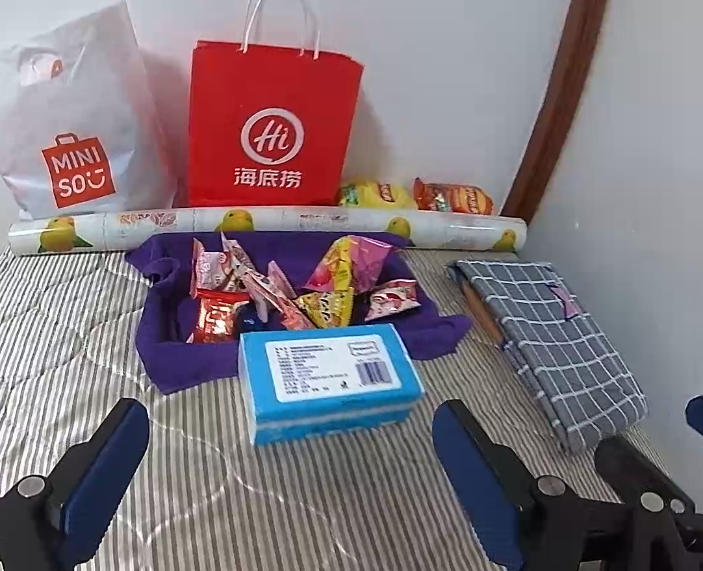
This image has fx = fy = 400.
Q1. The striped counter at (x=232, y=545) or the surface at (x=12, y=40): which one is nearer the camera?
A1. striped counter at (x=232, y=545)

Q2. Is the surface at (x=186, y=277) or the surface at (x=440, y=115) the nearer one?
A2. surface at (x=186, y=277)

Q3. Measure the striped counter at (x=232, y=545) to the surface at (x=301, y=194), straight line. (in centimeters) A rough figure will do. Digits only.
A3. 48

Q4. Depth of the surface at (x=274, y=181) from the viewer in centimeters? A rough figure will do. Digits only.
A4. 56

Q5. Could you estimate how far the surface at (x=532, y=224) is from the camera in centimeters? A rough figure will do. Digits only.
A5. 86

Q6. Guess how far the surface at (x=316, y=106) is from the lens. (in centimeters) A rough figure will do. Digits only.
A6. 50

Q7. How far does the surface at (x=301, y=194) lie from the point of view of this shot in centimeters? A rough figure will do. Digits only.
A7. 59

